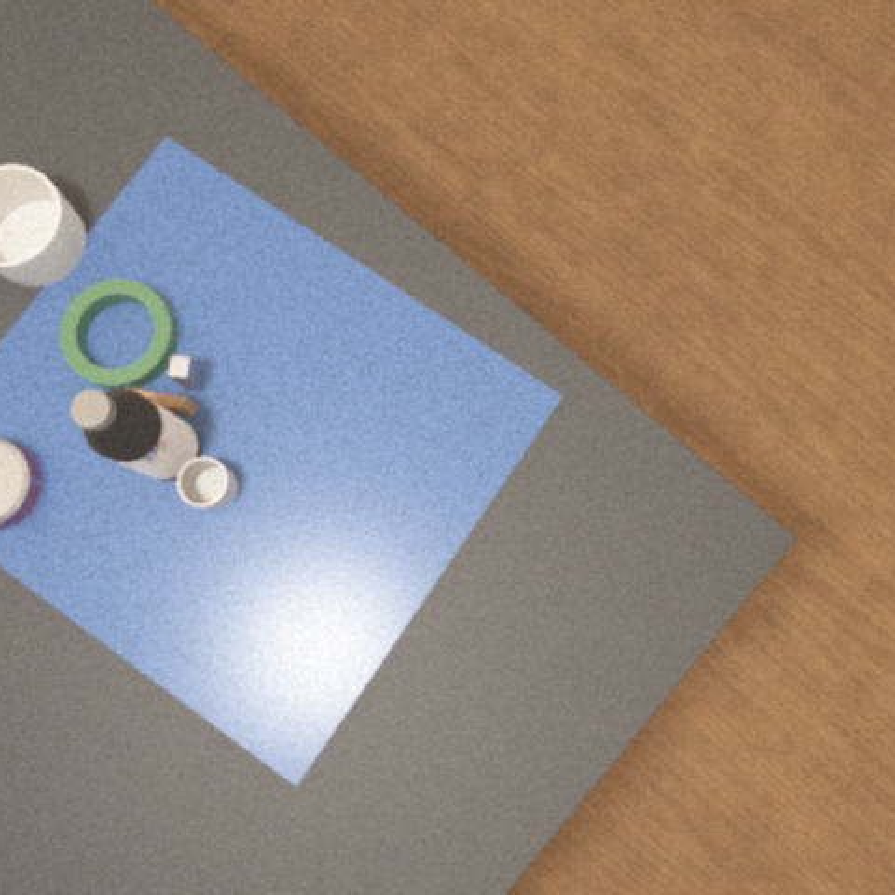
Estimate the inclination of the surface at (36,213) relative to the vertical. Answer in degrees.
89°
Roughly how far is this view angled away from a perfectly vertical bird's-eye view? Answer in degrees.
11°
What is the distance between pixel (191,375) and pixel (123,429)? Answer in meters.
0.133 meters
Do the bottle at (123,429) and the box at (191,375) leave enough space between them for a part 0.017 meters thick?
Yes
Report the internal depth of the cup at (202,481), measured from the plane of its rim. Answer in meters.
0.039 meters
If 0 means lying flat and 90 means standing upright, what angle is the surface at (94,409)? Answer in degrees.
0°
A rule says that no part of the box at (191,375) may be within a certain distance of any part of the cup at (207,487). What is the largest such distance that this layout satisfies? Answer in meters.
0.074 meters
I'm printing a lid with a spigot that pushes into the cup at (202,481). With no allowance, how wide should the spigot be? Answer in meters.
0.042 meters
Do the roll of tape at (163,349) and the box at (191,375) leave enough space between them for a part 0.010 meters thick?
Yes
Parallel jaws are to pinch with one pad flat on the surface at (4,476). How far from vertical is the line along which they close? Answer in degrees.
0°
